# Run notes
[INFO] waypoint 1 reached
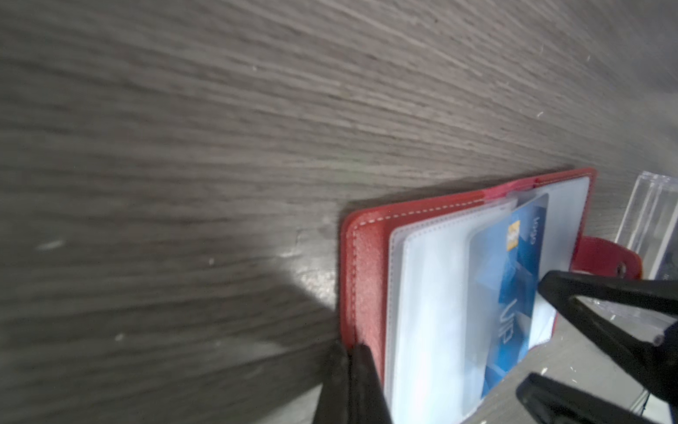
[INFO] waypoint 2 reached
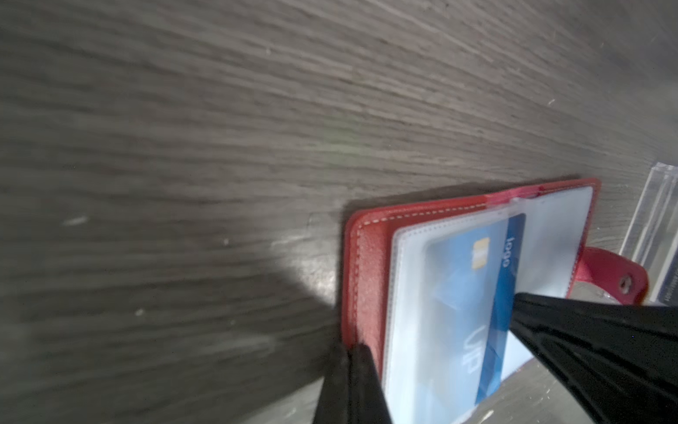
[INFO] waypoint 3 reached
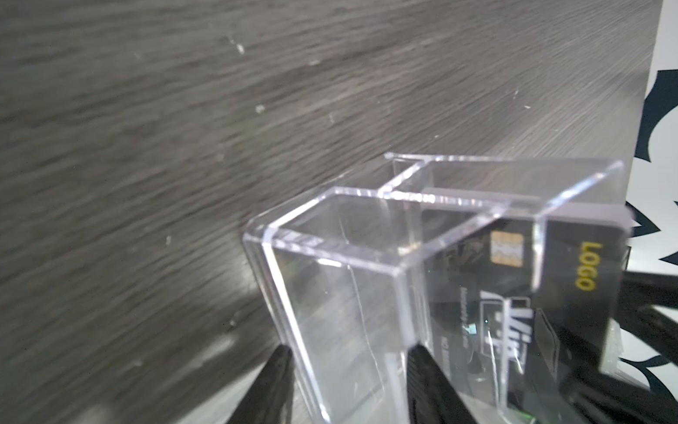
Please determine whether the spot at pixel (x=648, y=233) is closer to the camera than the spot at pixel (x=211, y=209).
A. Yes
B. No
B.
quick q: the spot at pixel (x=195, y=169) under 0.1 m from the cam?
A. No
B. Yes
B.
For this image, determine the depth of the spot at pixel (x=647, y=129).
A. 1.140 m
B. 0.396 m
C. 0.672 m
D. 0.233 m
B.
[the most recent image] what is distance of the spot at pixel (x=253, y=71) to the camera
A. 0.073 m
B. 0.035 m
A.
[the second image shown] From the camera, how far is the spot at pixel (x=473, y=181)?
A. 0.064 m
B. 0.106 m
B.
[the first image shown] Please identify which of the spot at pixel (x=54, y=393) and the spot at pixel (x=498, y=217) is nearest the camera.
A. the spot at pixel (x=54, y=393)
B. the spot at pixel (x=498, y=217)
A.
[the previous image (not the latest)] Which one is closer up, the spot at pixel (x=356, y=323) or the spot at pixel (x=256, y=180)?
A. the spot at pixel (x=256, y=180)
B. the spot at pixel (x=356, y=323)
A.
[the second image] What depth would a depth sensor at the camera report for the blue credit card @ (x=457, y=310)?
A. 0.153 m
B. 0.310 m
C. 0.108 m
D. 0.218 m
C.
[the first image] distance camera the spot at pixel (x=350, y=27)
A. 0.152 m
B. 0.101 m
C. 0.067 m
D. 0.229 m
C.
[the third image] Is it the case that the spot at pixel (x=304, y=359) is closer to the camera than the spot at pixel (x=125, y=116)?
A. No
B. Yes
A.
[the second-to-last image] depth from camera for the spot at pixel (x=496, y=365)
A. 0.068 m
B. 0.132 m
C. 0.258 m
B.
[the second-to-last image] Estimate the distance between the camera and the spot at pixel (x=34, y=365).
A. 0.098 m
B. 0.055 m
B.
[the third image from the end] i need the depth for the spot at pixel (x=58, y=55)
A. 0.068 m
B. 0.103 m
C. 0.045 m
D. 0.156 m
C.
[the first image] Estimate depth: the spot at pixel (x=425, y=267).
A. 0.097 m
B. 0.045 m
A.
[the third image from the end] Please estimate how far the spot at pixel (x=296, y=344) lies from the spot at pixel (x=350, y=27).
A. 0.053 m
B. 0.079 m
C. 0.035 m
B.
